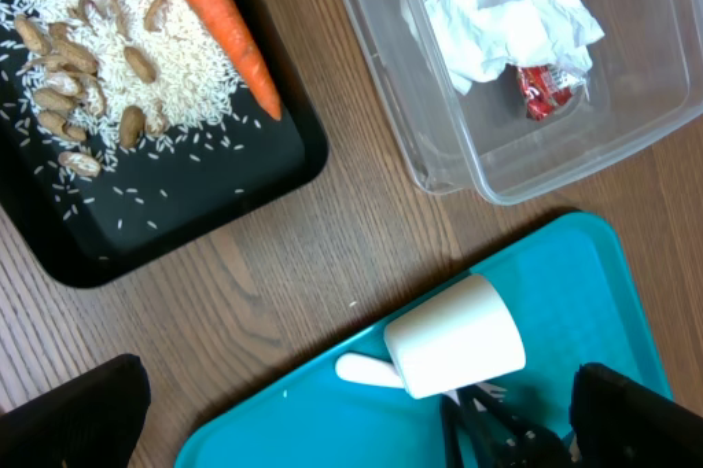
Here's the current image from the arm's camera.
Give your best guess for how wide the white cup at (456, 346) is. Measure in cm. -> about 9.0 cm
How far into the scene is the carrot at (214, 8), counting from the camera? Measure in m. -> about 0.274 m
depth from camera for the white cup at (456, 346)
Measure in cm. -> about 31.8 cm
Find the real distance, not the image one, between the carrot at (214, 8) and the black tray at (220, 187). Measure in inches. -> about 4.6 in
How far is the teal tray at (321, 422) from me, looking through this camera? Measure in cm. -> about 35.7 cm
